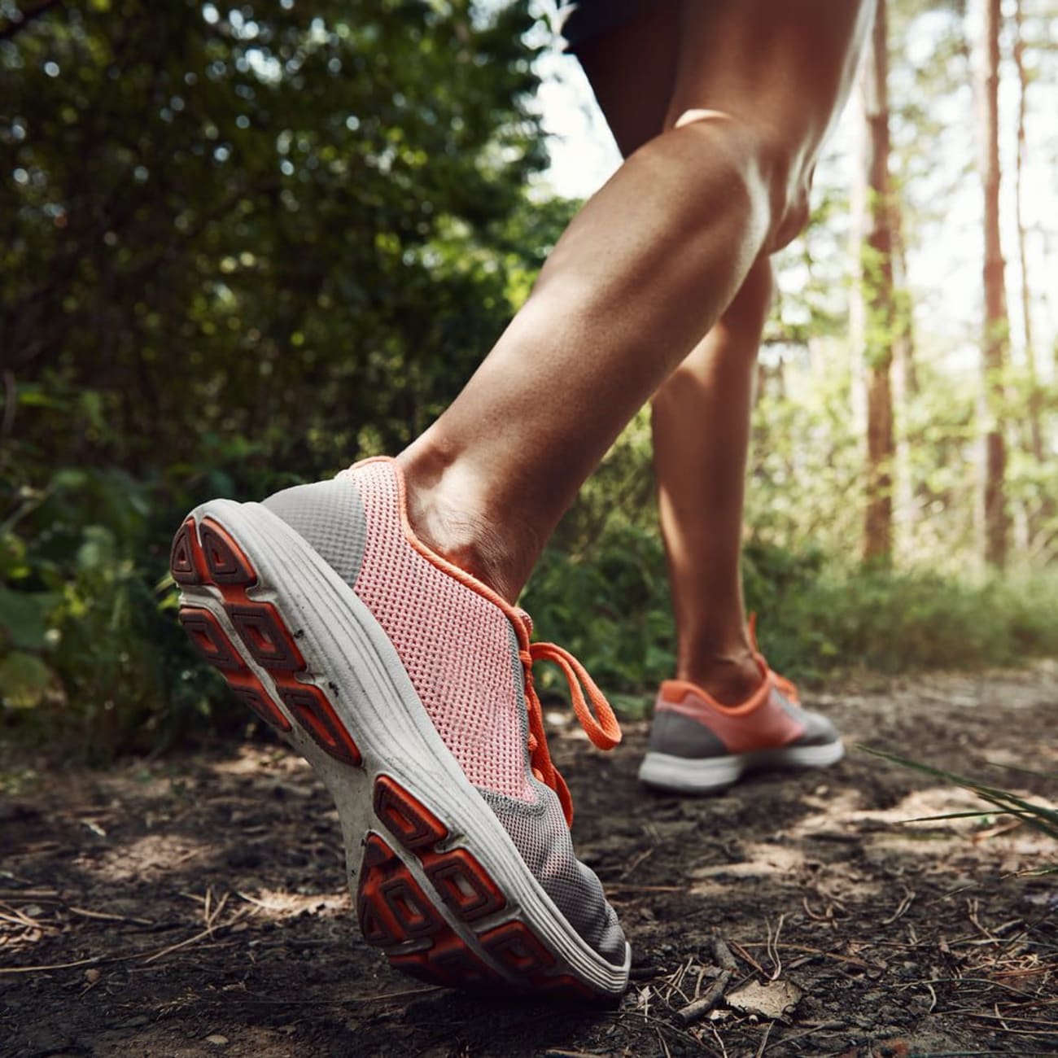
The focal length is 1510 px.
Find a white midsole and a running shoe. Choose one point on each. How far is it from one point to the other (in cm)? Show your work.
White midsole: at (387, 728), depth: about 63.4 cm
Running shoe: at (408, 729), depth: about 63.8 cm
Difference across the image: about 0.9 cm
Depth difference = 63.8 - 63.4 = 0.4 cm
Straight-line distance = sqrt(difference across the image^2 + depth difference^2) = sqrt(0.9^2 + 0.4^2) = 1.0 cm
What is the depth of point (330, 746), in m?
0.64
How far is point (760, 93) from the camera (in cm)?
76.5
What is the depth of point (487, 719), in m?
0.66
